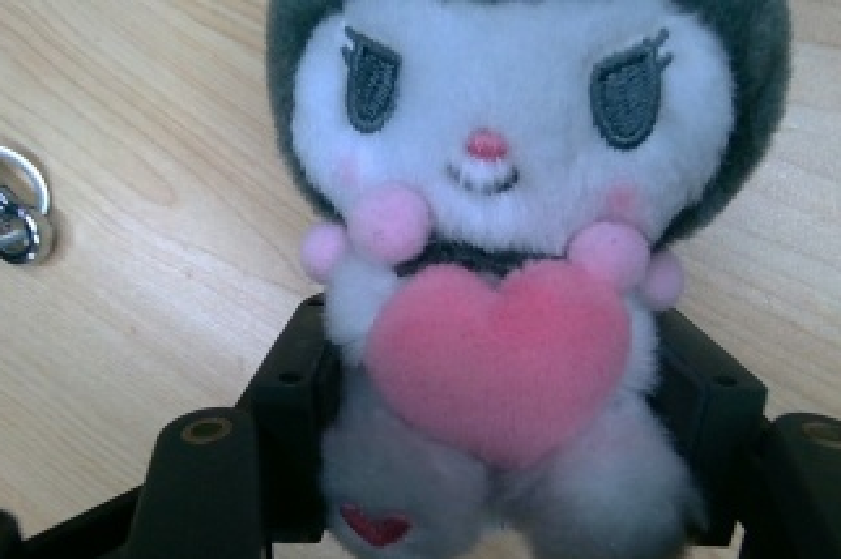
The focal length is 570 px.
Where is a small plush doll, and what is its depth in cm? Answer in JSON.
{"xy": [523, 137], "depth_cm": 5.8}
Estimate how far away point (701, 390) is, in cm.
7.2
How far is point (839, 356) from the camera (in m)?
0.150
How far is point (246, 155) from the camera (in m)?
0.163
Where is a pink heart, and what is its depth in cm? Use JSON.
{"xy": [494, 359], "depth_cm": 5.5}
